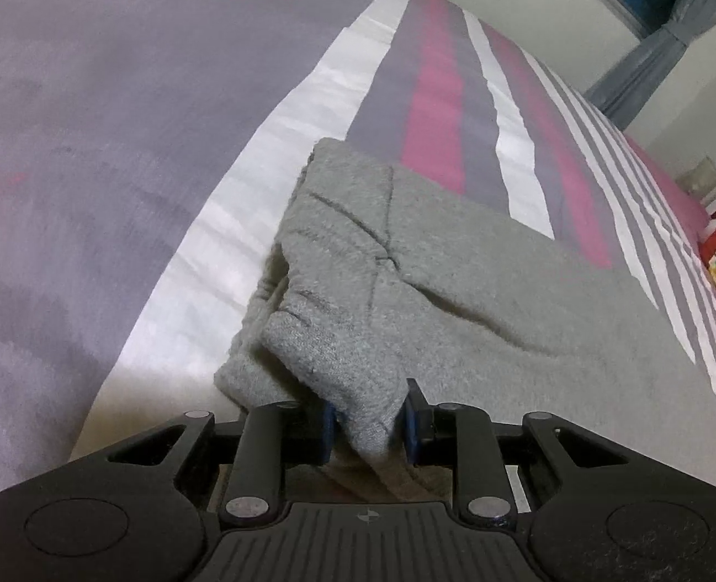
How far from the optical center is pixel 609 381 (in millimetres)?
230

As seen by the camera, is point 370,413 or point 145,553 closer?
point 145,553

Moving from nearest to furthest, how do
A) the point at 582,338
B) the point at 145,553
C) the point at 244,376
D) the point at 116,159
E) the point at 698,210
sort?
the point at 145,553 < the point at 244,376 < the point at 116,159 < the point at 582,338 < the point at 698,210

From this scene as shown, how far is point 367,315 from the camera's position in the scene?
153mm

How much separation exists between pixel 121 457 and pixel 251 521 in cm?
3.6

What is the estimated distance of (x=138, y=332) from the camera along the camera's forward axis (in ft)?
0.46

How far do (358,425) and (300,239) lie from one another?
7.4cm

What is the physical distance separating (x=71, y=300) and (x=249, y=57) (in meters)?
0.21

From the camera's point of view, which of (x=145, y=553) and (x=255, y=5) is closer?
(x=145, y=553)

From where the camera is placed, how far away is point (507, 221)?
25.9cm

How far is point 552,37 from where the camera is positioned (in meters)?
1.41

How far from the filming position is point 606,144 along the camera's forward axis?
72.7cm

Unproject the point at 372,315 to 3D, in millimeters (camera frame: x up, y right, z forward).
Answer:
(-9, 5, 156)

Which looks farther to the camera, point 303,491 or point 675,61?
point 675,61

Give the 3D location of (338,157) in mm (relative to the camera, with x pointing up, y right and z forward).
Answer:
(66, -10, 197)

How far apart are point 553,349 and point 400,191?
0.12 metres

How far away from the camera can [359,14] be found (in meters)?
0.42

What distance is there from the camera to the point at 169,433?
0.280ft

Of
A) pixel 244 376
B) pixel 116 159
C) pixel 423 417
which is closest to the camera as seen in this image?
pixel 423 417

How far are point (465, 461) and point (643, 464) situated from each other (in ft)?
0.12

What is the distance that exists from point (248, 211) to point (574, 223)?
0.32m

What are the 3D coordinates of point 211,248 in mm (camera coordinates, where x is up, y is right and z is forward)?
(19, -65, 172)

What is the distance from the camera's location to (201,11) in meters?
0.26
